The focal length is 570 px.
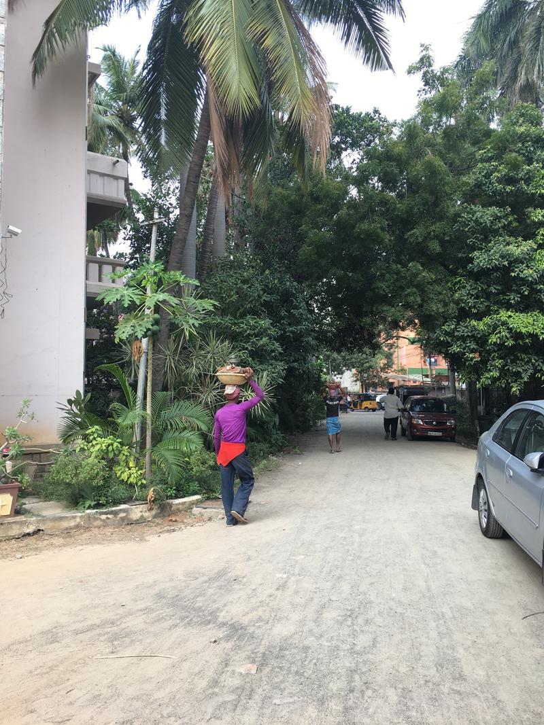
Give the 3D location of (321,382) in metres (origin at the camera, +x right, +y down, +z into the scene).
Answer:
(2.26, 0.91, 26.17)

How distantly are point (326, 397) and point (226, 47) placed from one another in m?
8.55

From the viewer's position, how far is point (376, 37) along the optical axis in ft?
39.3

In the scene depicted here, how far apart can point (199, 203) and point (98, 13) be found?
33.2ft

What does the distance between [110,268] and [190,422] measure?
668cm

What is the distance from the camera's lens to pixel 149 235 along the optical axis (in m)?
16.4

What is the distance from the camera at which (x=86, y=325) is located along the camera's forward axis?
14.4 meters

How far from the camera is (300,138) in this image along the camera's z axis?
38.7 ft

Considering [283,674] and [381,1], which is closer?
[283,674]

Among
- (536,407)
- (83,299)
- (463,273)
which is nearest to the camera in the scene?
(536,407)

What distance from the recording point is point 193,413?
9.34 meters

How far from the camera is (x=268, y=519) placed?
7.89m

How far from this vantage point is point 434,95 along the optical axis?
57.3 feet

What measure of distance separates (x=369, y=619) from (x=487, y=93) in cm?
1876

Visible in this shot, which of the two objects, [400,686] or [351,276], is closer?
[400,686]

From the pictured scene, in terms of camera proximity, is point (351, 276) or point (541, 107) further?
point (541, 107)

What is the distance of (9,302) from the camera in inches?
376

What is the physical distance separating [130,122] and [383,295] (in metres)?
17.3

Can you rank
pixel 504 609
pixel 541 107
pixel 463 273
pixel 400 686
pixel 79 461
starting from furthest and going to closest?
pixel 541 107 > pixel 463 273 > pixel 79 461 > pixel 504 609 > pixel 400 686

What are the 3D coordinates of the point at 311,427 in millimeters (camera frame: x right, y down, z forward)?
(1662, 2775, 24219)

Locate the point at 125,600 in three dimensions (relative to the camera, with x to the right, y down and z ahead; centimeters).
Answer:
(-125, 203, 484)

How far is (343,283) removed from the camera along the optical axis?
17.1 m

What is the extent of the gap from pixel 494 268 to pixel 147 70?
32.5 feet
